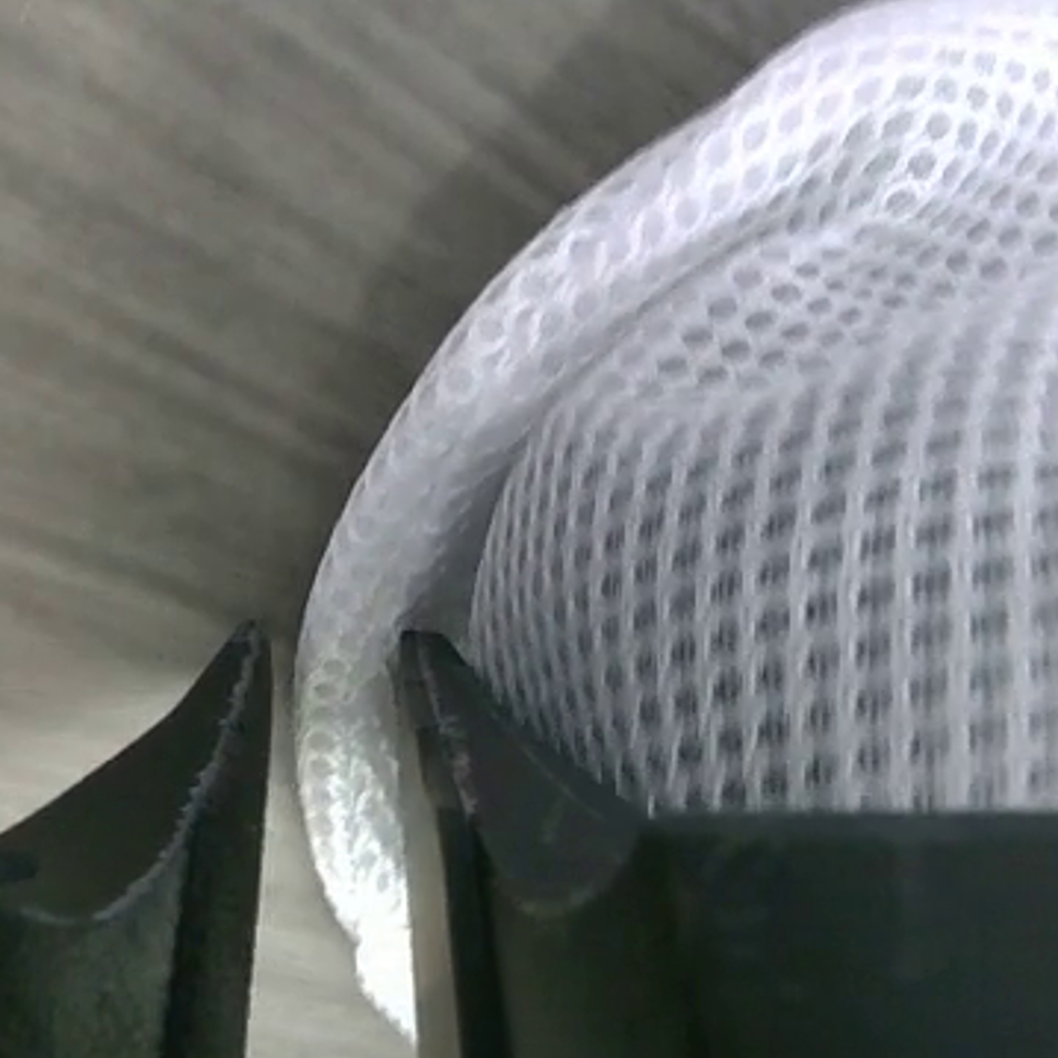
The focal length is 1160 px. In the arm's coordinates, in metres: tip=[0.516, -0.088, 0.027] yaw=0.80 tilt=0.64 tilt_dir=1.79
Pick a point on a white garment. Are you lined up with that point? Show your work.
White garment: at (859, 470)
Going straight down, the gripper lands at: (342, 649)
Error right in the image ≈ 0.029 m
Error up in the image ≈ 0.036 m
Image right, in the arm's axes = (cos(yaw), sin(yaw)) = (cos(0.80), sin(0.80)) = (0.697, 0.717)
Image up, in the arm's axes = (-sin(yaw), cos(yaw)) = (-0.717, 0.697)
Move = error right × image right + error up × image up = 0.029 × (0.697, 0.717) + 0.036 × (-0.717, 0.697) = (-0.006, 0.046) m
Goal = tip + move = (0.516, -0.088) + (-0.006, 0.046) = (0.510, -0.042) m
Distance to move = √((-0.006)² + 0.046²) = 0.046 m
Lined up (within 0.02 m)? 0.046 ≥ 0.02, so no
